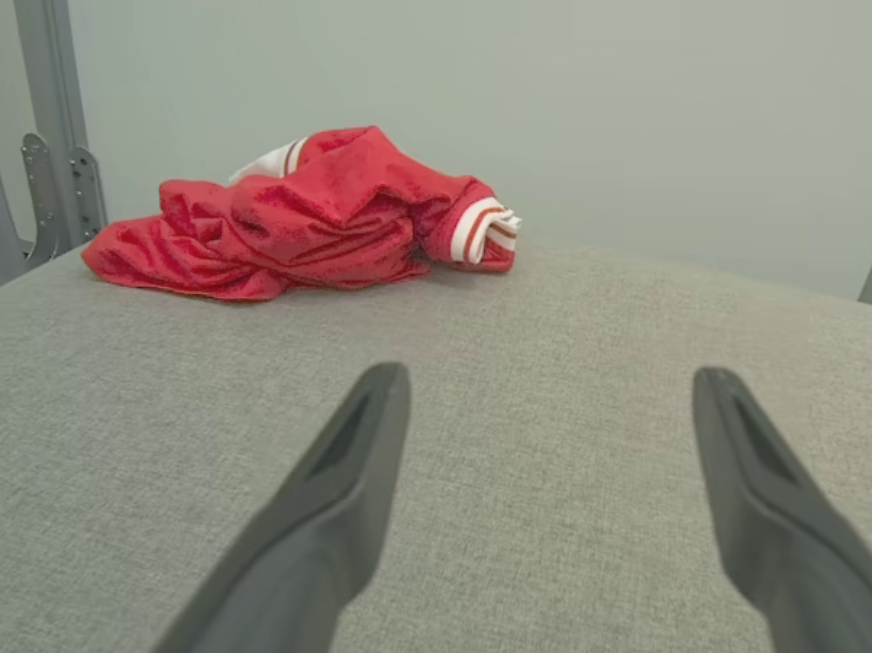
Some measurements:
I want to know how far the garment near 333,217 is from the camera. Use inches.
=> about 13.9 in
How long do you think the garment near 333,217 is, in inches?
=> about 8.8 in
